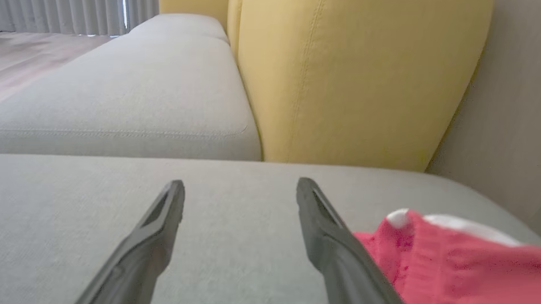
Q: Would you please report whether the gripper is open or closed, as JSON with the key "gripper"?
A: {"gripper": "open"}
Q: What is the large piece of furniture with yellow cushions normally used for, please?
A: Sitting or lounging
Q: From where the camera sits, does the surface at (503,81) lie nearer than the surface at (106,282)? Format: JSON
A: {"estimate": false}
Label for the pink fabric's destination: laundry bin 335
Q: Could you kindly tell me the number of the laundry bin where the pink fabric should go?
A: The pink fabric should go in laundry bin 335.
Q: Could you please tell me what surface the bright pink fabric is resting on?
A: It is resting on the light grey seat of a sofa.
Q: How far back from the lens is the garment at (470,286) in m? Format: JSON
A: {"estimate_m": 0.152}
